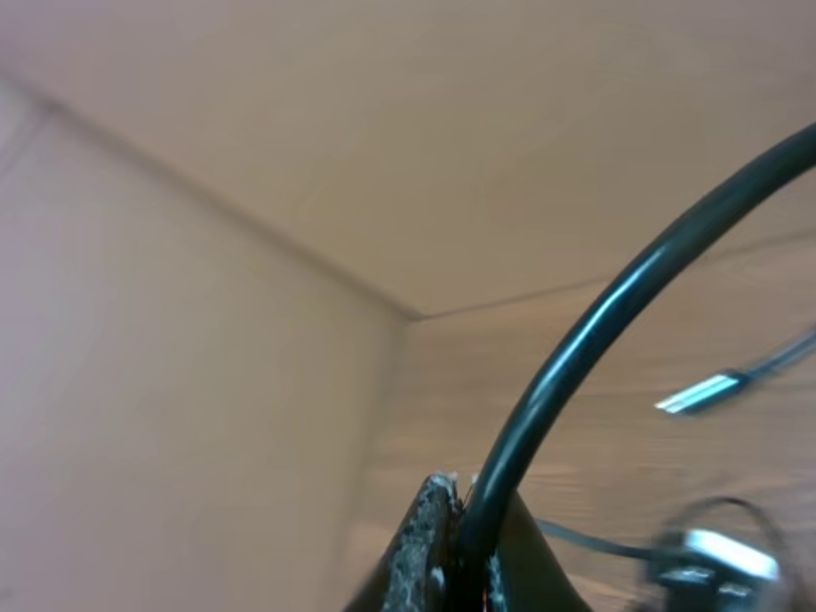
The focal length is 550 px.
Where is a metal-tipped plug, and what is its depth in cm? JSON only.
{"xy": [728, 383], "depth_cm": 58.1}
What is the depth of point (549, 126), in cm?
53.9
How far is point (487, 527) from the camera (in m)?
0.073
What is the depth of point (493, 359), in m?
0.882
